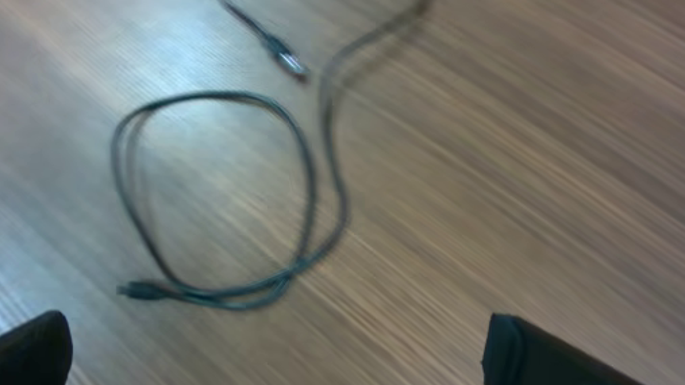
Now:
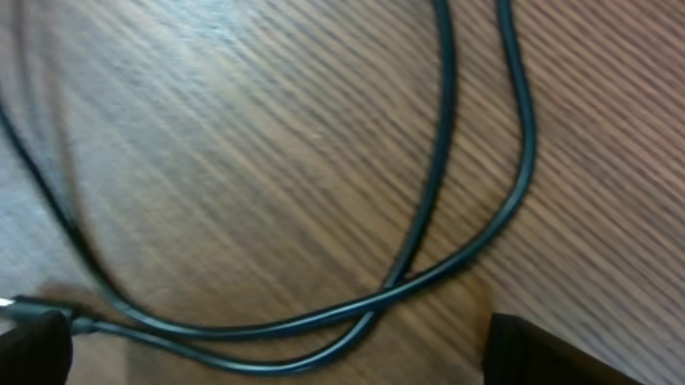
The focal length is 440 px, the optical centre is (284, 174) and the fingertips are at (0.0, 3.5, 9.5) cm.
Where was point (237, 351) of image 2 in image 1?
[230, 301]
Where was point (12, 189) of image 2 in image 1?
[124, 237]
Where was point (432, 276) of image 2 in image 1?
[309, 260]
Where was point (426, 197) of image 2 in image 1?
[305, 229]
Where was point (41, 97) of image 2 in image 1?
[141, 195]
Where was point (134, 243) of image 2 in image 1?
[182, 258]
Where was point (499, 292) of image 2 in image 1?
[337, 267]
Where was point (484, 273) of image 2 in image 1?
[331, 260]
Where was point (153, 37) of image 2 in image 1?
[189, 167]
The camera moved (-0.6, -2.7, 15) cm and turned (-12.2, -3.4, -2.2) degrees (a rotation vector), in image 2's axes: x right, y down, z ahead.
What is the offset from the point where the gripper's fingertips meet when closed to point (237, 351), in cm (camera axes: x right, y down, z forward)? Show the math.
Match in image 1: (230, 301)
Lens distortion: small
Corrected for the turn = (230, 301) rotated by (12.2, 3.4, 2.2) degrees = (255, 202)
Shift in y = 202 - 351 = -149 px
Pixels from centre = 202 - 174 = 28 px
Depth = (focal length · move down - pixels from centre · move ahead) / shift = (440 · (-2.7) - 28 · 15) / (-149) = (-1188 - 420) / (-149) = -1608 / (-149) = 10.8 cm
Right of the camera = (x - centre x) · depth / focal length = (237 - 284) · 10.8 / 440 = -1.2 cm
Down from the camera = (y - centre y) · depth / focal length = (351 - 174) · 10.8 / 440 = 4.3 cm
Offset = (right, down, depth) - fingertips = (-1.2, 4.3, 10.8) - (0.0, 3.5, 9.5) = (-1.2, 0.8, 1.3) cm
Is that point where the fingertips would close? maybe
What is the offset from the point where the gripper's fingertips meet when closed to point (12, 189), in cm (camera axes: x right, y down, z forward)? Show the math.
Match in image 1: (124, 237)
Lens distortion: small
Corrected for the turn = (124, 237) rotated by (12.2, 3.4, 2.2) degrees = (153, 137)
Shift in x = 153 - 12 = 141 px
Pixels from centre = 153 - 284 = -131 px
Depth = (focal length · move right - pixels from centre · move ahead) / shift = (440 · (-0.6) - (-131) · 15) / 141 = (-264 - (-1965)) / 141 = 1701 / 141 = 12.1 cm
Right of the camera = (x - centre x) · depth / focal length = (12 - 284) · 12.1 / 440 = -7.5 cm
Down from the camera = (y - centre y) · depth / focal length = (189 - 174) · 12.1 / 440 = 0.4 cm
Offset = (right, down, depth) - fingertips = (-7.5, 0.4, 12.1) - (0.0, 3.5, 9.5) = (-7.5, -3.1, 2.6) cm
Is that point where the fingertips would close? no
